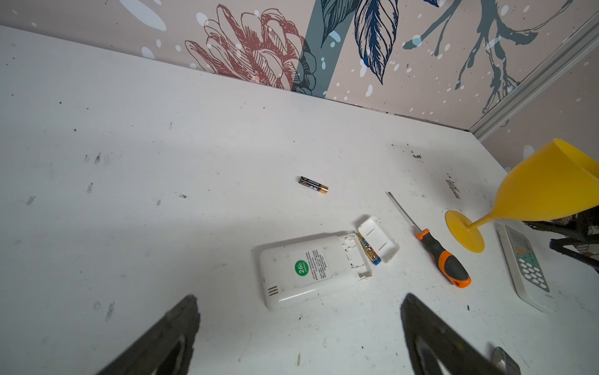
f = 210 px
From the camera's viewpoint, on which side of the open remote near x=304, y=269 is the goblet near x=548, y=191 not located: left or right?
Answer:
left
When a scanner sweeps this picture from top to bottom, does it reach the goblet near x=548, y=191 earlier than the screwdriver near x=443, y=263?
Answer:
yes
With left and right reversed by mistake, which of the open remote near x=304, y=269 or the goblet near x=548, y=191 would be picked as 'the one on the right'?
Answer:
the open remote
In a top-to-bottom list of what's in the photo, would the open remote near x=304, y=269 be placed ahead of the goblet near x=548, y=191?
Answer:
no
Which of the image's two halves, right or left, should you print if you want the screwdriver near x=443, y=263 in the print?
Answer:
right
